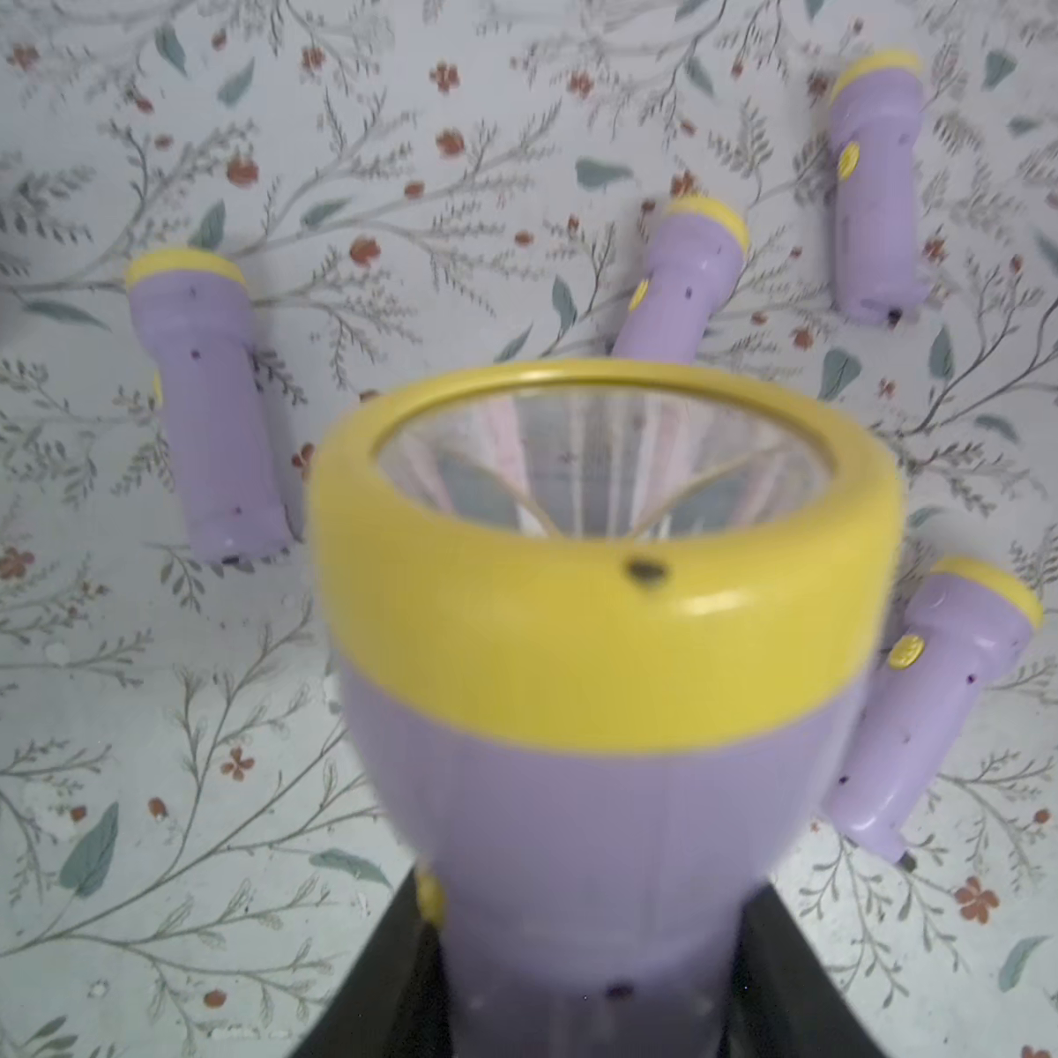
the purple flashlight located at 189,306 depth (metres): 0.234
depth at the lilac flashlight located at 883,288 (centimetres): 28.3
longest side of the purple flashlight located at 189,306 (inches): 4.7
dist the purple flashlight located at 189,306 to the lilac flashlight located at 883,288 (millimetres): 303
